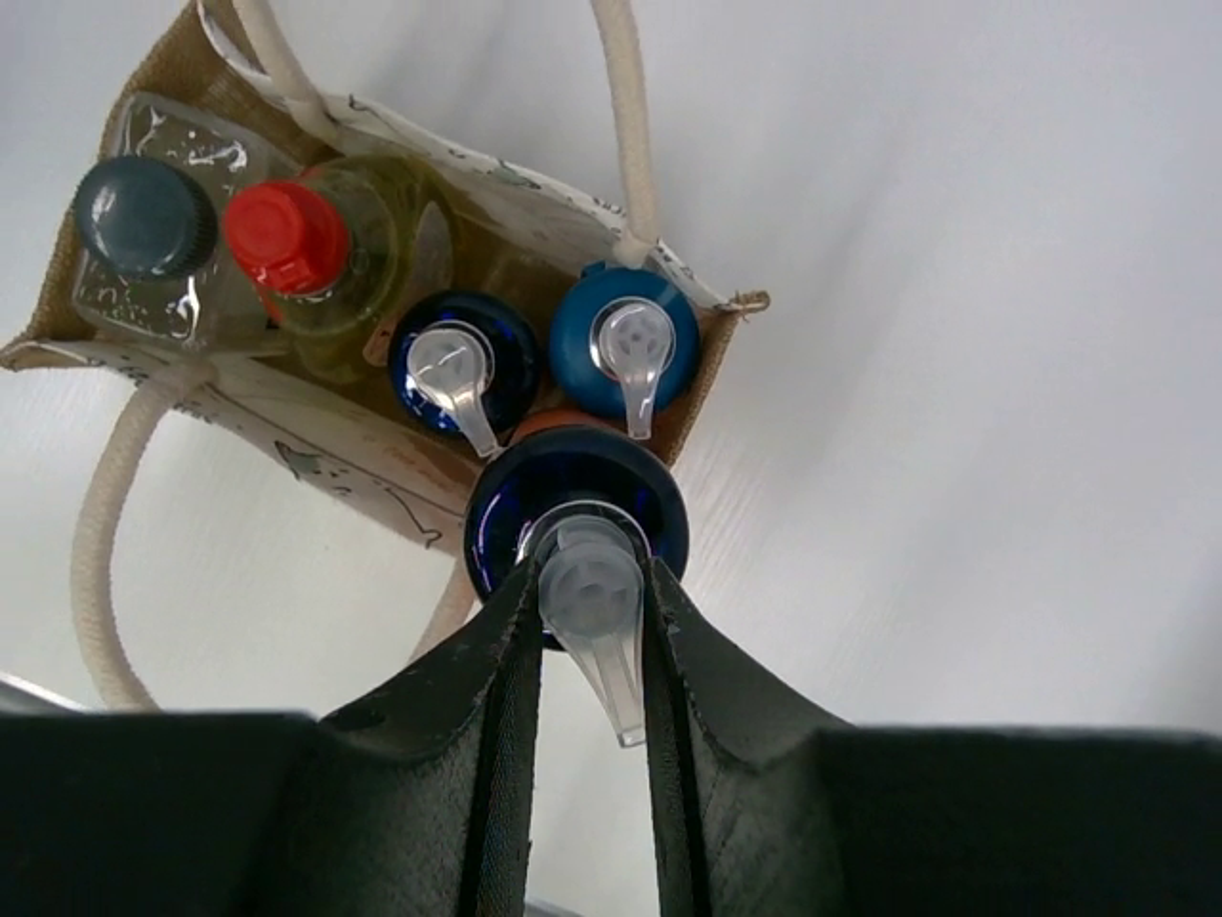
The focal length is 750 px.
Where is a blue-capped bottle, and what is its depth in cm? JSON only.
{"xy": [625, 333], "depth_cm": 22.7}
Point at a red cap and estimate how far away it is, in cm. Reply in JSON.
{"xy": [287, 234], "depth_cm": 19.2}
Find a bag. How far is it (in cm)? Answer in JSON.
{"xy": [222, 58], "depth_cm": 24.9}
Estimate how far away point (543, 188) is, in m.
0.251
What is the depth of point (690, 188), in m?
0.395
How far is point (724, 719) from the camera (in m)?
0.073
